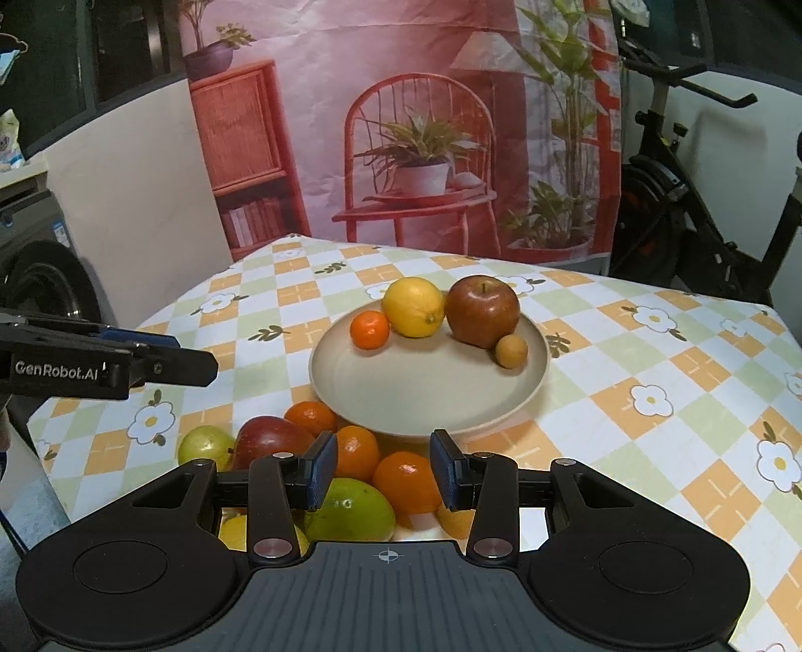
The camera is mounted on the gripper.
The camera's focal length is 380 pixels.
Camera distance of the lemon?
32.4 centimetres.
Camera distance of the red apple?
29.7 centimetres.
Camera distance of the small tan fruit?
29.0 centimetres.
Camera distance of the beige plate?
28.8 centimetres.
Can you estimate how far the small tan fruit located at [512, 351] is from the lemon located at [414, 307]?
9.2 centimetres.
